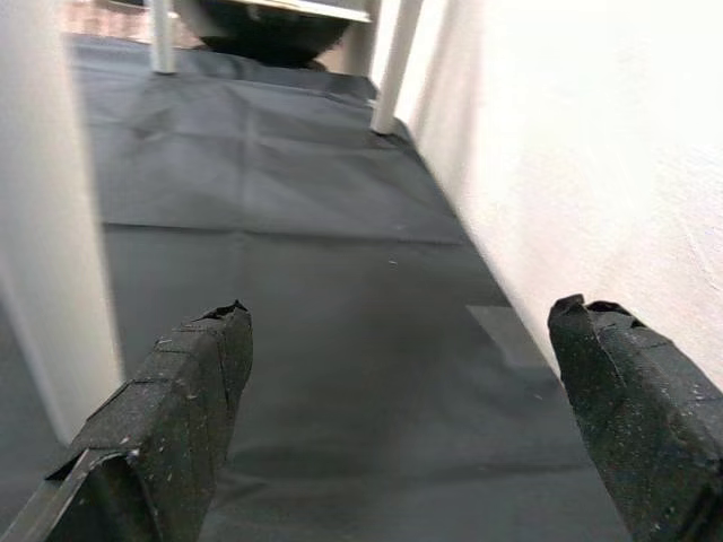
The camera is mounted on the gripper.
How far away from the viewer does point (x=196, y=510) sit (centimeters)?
7.4
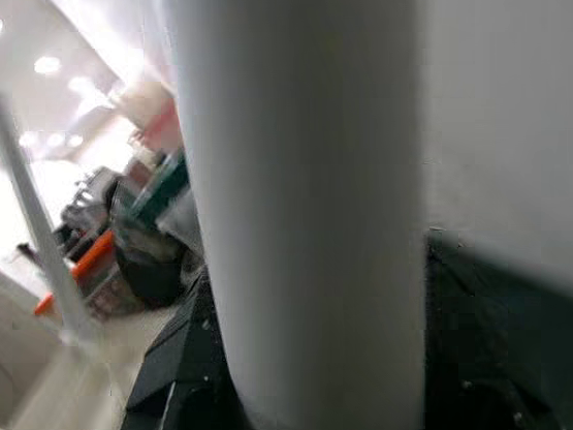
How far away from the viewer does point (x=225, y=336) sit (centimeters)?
5.9
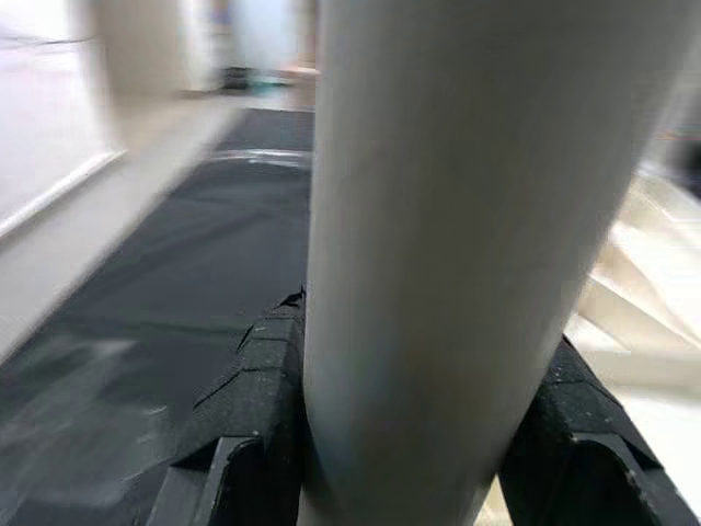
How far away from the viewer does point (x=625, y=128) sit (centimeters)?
4.5
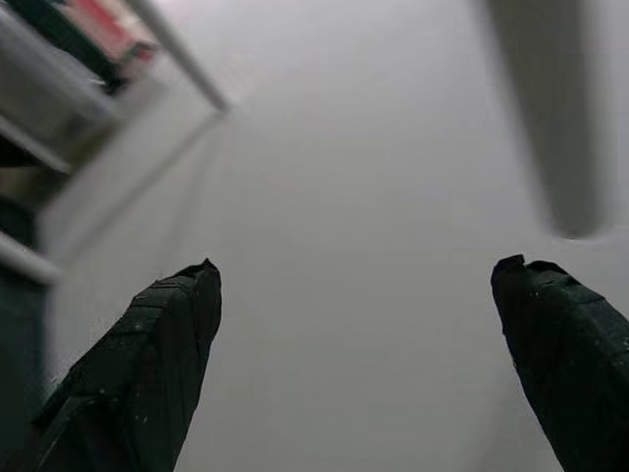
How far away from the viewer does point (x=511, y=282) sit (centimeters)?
9.4
